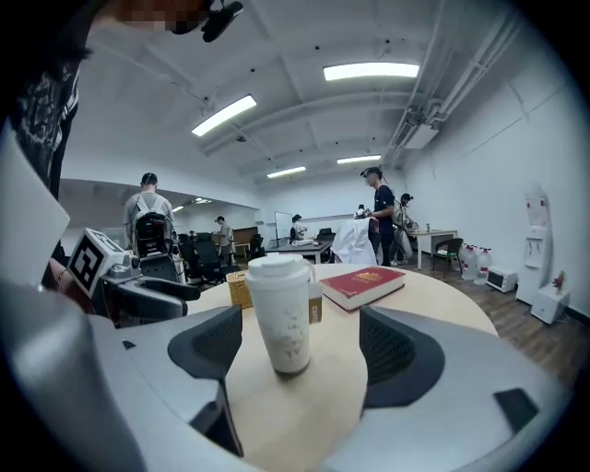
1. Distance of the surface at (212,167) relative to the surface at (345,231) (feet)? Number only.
14
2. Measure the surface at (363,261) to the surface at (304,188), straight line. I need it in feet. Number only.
16
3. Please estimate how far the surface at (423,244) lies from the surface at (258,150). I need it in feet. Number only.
19
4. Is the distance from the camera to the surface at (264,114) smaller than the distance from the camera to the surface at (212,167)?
Yes.
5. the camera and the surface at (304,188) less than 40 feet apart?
Yes.
